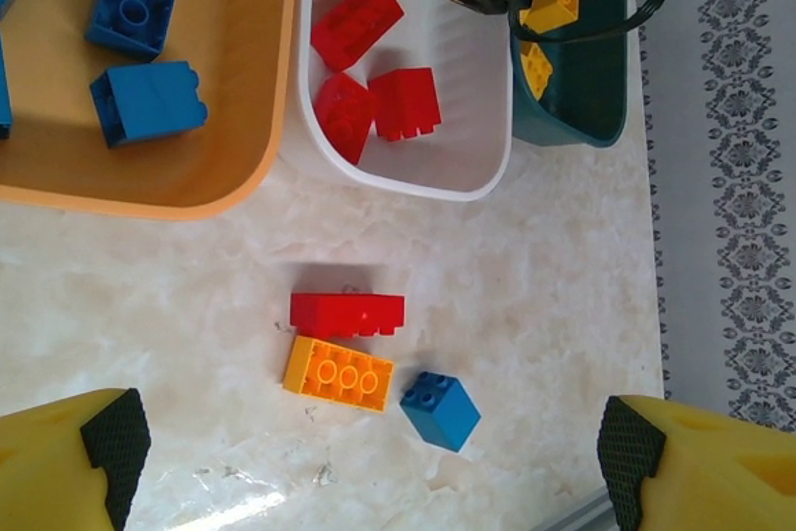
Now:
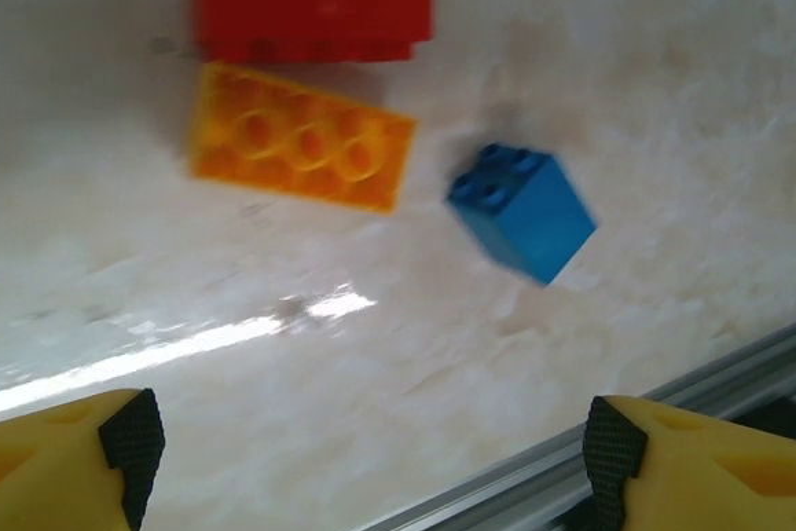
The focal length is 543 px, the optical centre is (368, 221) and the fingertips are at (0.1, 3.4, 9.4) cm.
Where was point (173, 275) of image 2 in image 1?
[269, 448]
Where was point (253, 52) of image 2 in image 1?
[330, 335]
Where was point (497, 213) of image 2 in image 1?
[431, 411]
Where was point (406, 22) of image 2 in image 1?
[394, 319]
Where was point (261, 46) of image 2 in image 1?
[336, 332]
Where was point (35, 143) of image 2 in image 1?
[219, 375]
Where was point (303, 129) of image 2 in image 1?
[345, 369]
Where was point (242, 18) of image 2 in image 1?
[330, 322]
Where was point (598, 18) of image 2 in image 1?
[471, 303]
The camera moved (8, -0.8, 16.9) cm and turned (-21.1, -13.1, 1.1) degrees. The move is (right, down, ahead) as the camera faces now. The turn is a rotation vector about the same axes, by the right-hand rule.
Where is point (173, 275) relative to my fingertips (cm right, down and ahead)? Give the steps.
Match in image 1: (269, 448)
Lens distortion: small
Without the rotation = (269, 448) rotated by (21.1, 13.1, -1.1) degrees = (400, 234)
Shift in x = 400 − 173 = 227 px
Pixels from centre = 400 − 368 = 32 px
Depth = (focal length × move right − pixels from centre × move ahead) ÷ shift = (543 × 8 − 32 × 16.9) ÷ 227 = (4344 − 540.8) ÷ 227 = 3803.2 ÷ 227 = 16.8 cm
Right of the camera = (x − centre x) × depth ÷ focal length = (173 − 368) × 16.8 ÷ 543 = -6.0 cm
Down from the camera = (y − centre y) × depth ÷ focal length = (275 − 221) × 16.8 ÷ 543 = 1.7 cm
From the fingertips = (right, down, depth) − fingertips = (-6.0, 1.7, 16.8) − (0.1, 3.4, 9.4) = (-6.1, -1.7, 7.4) cm
Would the fingertips close on that exact spot? no
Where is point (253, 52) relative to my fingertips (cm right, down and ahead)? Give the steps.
Match in image 1: (330, 335)
Lens distortion: small
Without the rotation = (330, 335) rotated by (21.1, 13.1, -1.1) degrees = (456, 131)
Shift in x = 456 − 253 = 203 px
Pixels from centre = 456 − 368 = 88 px
Depth = (focal length × move right − pixels from centre × move ahead) ÷ shift = (543 × 8 − 88 × 16.9) ÷ 203 = (4344 − 1487.2) ÷ 203 = 2856.8 ÷ 203 = 14.1 cm
Right of the camera = (x − centre x) × depth ÷ focal length = (253 − 368) × 14.1 ÷ 543 = -3.0 cm
Down from the camera = (y − centre y) × depth ÷ focal length = (52 − 221) × 14.1 ÷ 543 = -4.4 cm
From the fingertips = (right, down, depth) − fingertips = (-3.0, -4.4, 14.1) − (0.1, 3.4, 9.4) = (-3.1, -7.8, 4.7) cm
Would the fingertips close on that exact spot? no
